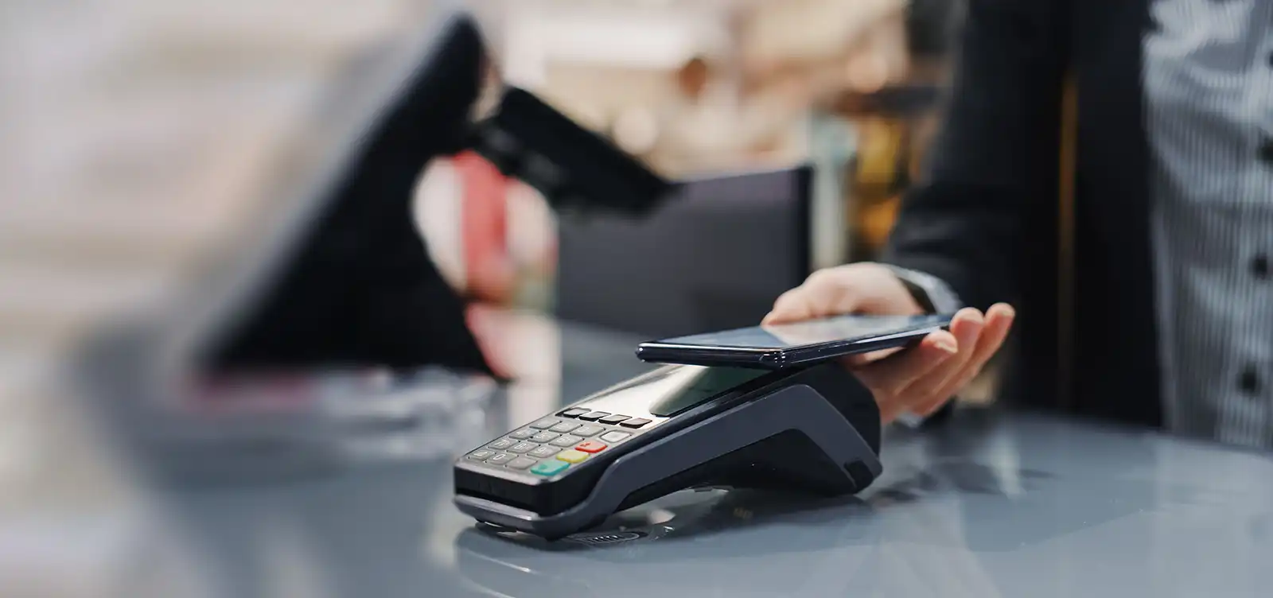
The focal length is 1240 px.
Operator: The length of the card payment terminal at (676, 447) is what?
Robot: 17cm
